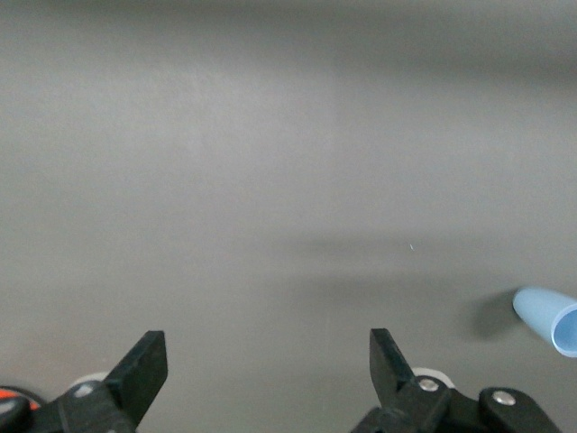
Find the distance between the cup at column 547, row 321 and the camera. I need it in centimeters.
52.1 cm
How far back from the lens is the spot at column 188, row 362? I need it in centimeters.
59.3 cm
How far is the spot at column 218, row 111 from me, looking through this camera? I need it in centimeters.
52.3 cm
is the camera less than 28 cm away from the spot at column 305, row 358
no
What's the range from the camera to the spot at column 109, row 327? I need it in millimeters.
576 mm
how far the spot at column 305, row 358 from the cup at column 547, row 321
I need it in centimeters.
38.1 cm
